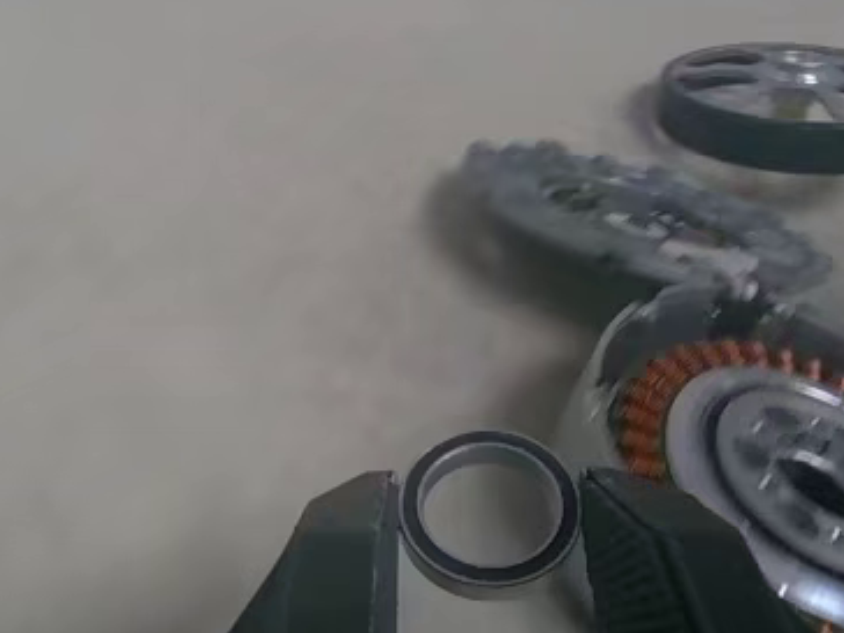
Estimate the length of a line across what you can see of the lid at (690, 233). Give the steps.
Physical span: about 7.2 cm
Endpoints: (462, 169), (828, 272)
Apparent span = sqrt((828 - 462)^2 + (272 - 169)^2) = 380 px
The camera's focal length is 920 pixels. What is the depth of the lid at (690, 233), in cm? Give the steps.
Depth = focal length * physical span / apparent span = 920 * 7.2 / 380 = 17.4 cm
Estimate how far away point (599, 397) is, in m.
0.126
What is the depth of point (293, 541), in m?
0.082
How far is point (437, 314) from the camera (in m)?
0.168
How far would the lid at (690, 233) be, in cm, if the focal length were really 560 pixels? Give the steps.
Depth = focal length * physical span / apparent span = 560 * 7.2 / 380 = 10.6 cm
